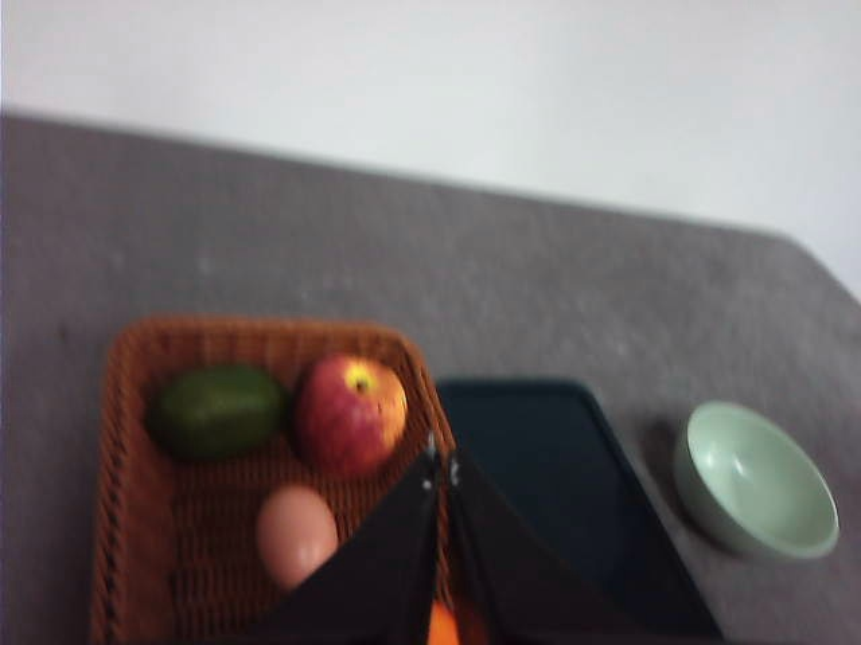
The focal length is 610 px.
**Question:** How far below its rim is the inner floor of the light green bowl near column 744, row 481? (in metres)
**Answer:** 0.043 m

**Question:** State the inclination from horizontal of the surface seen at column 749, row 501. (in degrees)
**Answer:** 1°

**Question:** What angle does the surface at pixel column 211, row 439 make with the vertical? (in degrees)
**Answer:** 19°

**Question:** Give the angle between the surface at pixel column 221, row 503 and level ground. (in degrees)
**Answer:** 2°

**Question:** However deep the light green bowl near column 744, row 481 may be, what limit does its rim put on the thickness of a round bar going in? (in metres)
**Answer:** 0.134 m

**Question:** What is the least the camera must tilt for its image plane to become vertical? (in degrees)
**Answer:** 39°

